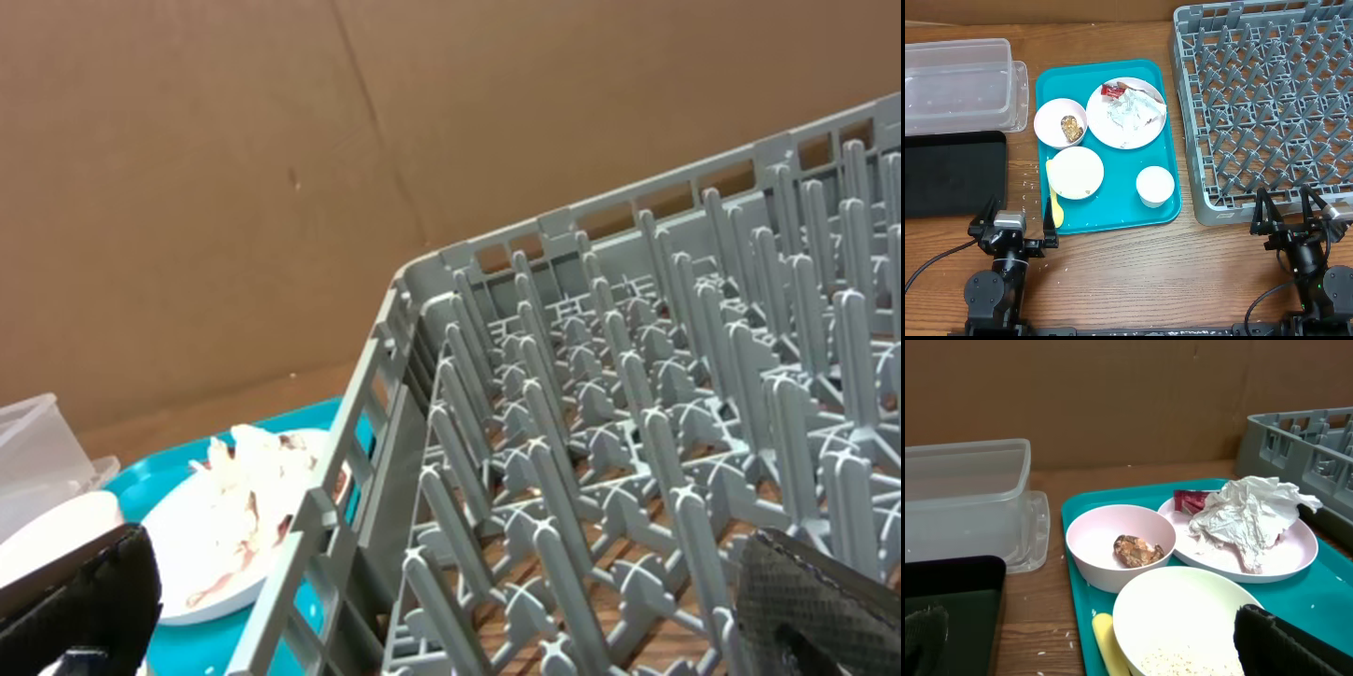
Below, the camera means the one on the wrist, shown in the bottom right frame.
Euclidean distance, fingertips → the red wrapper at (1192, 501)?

about 13.8 inches

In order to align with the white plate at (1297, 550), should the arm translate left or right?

right

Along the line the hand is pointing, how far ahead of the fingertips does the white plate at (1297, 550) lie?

about 8.8 inches

